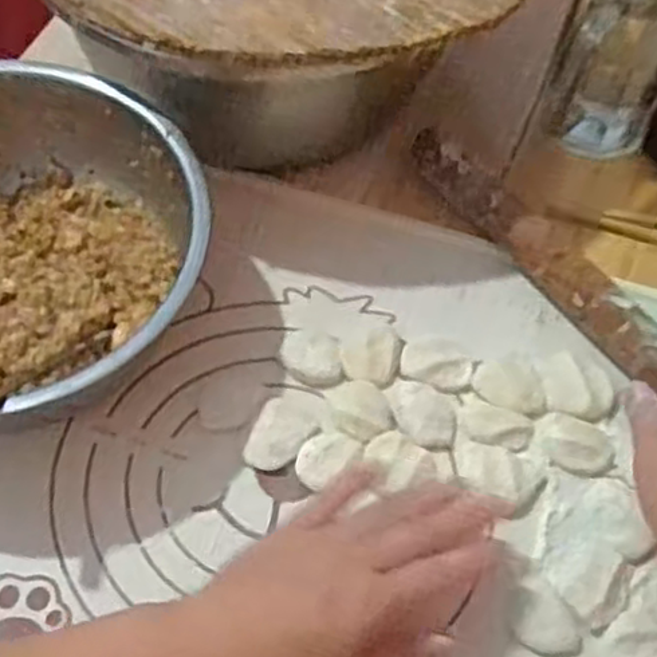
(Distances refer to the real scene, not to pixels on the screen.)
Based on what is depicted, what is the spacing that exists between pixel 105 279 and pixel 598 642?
330 millimetres

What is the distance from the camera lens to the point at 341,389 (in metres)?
0.50

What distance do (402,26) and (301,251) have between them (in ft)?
0.75

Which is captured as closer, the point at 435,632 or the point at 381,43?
the point at 435,632

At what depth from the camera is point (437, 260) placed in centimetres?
67.3

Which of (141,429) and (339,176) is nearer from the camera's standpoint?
(141,429)

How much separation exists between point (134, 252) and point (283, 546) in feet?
0.68

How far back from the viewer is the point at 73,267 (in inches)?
20.35

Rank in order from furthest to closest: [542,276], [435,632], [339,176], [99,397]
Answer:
[339,176] > [542,276] > [99,397] > [435,632]

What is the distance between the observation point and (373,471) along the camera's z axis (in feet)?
1.50

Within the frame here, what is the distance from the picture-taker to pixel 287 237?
26.85 inches

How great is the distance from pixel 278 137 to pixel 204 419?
0.632 ft

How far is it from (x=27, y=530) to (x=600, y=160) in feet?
1.42

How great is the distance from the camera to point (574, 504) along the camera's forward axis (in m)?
0.47

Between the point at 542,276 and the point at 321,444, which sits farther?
the point at 542,276

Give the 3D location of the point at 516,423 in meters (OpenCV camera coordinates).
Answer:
(0.101, 0.054, 0.492)

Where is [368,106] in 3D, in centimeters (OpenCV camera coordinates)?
(2.2, -13.4, 57.8)

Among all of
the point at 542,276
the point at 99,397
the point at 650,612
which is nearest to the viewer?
the point at 650,612

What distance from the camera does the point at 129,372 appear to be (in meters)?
0.50

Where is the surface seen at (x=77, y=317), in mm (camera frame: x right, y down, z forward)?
(-140, -5, 490)

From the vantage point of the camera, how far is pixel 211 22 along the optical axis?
1.564 feet

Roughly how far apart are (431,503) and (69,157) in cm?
32.0

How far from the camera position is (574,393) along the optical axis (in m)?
0.51
